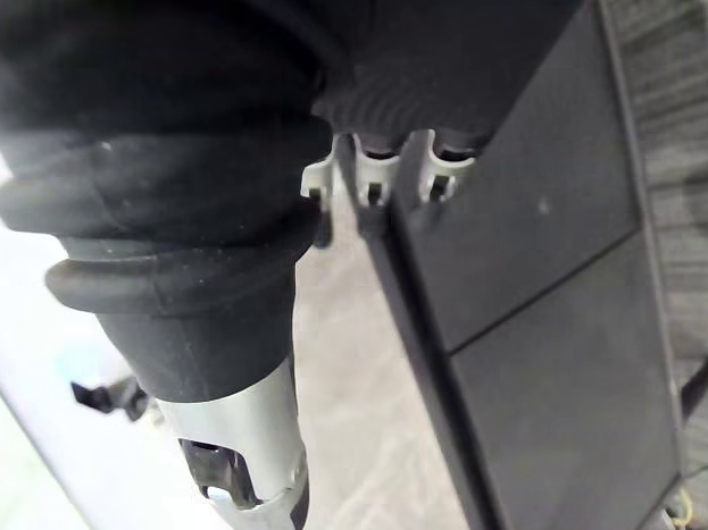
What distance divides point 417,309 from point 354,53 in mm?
238

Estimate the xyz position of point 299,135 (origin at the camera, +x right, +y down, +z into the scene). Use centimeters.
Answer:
(-0.9, -2.2, 5.9)

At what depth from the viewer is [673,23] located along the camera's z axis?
475 mm

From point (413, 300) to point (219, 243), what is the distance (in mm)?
239

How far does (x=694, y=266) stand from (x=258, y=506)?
0.763 meters

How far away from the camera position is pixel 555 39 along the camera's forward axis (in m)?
0.071

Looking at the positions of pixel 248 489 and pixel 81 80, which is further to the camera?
pixel 248 489

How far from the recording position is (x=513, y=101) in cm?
9.1

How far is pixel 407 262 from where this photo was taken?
0.278 metres

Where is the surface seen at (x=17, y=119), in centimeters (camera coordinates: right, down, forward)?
(-4.0, -1.7, 4.0)

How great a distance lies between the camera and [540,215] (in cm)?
35.6

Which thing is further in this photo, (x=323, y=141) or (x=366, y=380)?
(x=366, y=380)

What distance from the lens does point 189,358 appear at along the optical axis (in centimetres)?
5.9

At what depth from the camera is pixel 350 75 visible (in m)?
0.068

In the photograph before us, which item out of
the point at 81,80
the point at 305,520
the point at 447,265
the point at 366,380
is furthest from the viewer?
the point at 447,265

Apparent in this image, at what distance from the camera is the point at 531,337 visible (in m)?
0.349

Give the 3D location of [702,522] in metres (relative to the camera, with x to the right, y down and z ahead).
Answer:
(0.783, 0.577, 0.726)

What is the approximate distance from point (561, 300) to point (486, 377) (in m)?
0.130

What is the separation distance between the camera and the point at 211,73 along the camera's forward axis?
1.73 inches

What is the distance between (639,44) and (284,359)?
709 mm

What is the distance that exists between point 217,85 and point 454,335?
290 millimetres

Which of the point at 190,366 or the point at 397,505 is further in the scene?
the point at 397,505

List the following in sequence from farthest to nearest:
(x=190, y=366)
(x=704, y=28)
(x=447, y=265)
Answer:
1. (x=704, y=28)
2. (x=447, y=265)
3. (x=190, y=366)
